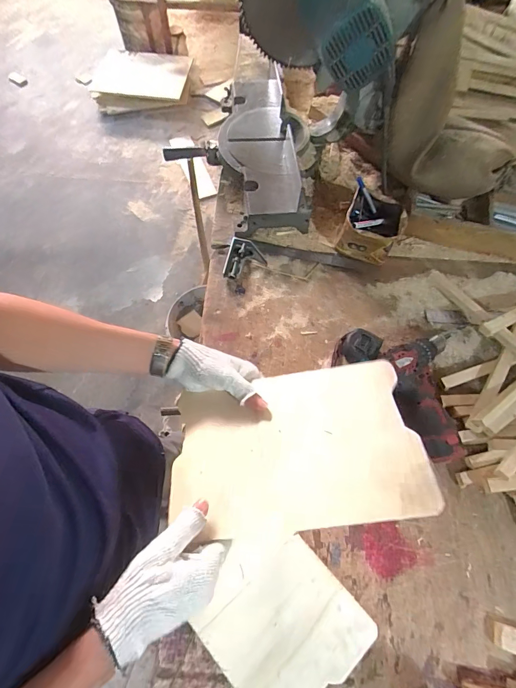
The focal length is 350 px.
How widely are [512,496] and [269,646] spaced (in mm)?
416

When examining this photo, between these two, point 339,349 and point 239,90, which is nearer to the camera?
point 339,349

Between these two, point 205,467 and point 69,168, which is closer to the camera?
point 205,467

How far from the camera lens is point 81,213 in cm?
170.0

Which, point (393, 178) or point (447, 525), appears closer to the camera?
point (447, 525)

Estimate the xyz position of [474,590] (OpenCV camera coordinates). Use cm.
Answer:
(30.9, 35.2, 49.9)

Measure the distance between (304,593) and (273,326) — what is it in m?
0.421

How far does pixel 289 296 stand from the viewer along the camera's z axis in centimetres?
69.1

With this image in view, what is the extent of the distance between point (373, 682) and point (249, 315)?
57.1 cm

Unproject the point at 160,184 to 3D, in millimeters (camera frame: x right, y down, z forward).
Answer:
(-480, -789, 1732)

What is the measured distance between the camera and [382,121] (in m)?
0.668

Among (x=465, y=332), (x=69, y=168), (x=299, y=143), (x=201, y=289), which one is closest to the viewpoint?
(x=465, y=332)

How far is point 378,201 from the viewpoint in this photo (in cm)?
70.4

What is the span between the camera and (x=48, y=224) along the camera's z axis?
5.682ft

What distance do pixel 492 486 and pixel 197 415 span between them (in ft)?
1.483

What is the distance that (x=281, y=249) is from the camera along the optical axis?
73.4 cm

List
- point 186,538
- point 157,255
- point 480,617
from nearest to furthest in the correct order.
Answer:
1. point 186,538
2. point 480,617
3. point 157,255

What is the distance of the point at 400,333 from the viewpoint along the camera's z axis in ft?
2.143

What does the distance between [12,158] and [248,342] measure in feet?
6.698

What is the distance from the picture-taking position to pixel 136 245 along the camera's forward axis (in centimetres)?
162.8

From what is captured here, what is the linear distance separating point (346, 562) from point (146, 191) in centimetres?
178.0

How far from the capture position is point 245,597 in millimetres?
484

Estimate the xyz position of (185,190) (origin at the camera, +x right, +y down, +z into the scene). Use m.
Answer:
(-0.348, -0.739, 1.680)
